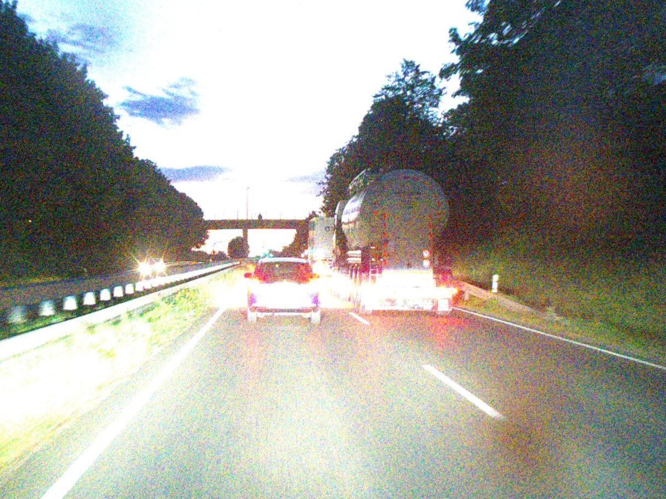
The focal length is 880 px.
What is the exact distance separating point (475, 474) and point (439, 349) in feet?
27.8

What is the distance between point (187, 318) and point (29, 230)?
49.0 meters

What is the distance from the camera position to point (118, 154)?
2730 inches

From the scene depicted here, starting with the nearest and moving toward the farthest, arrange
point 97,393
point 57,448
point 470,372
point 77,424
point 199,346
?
point 57,448
point 77,424
point 97,393
point 470,372
point 199,346

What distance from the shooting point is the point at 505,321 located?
70.8ft

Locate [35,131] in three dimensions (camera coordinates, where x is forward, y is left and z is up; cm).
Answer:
(5125, 1757, 667)

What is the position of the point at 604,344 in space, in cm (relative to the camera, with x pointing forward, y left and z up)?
(1620, -491, -164)

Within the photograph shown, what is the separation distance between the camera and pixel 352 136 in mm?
77823

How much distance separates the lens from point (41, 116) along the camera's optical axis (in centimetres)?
5012

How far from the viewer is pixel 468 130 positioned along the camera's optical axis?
29980 mm

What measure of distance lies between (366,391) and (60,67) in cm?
5167

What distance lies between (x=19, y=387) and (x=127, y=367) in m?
4.45

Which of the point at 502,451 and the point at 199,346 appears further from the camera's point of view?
the point at 199,346

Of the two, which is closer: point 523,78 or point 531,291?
point 523,78

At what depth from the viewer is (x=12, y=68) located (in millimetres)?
48573

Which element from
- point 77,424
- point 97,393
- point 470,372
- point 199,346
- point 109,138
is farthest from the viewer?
point 109,138

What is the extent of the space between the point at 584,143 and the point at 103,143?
1505 inches

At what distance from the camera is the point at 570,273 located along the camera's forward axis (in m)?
29.6

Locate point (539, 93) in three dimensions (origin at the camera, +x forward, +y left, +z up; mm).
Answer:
(26865, -6243, 4503)

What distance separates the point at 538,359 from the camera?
1355cm

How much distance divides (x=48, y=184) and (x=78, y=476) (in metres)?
55.1

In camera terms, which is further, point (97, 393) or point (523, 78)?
point (523, 78)

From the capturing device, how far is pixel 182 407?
29.0 ft
